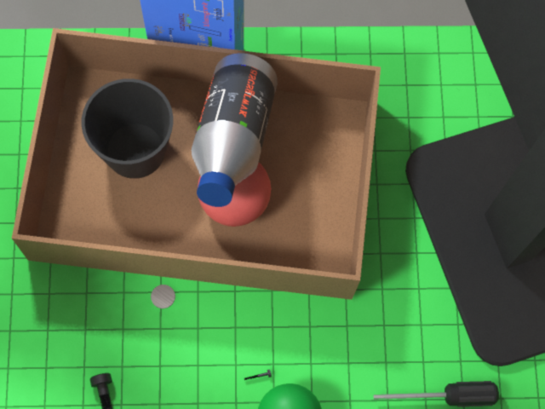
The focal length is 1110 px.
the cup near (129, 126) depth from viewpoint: 105.5 centimeters
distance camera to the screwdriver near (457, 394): 97.3 centimeters
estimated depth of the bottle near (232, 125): 93.4 centimeters
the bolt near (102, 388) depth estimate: 97.3 centimeters
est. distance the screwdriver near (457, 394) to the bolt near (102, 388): 31.1 centimeters
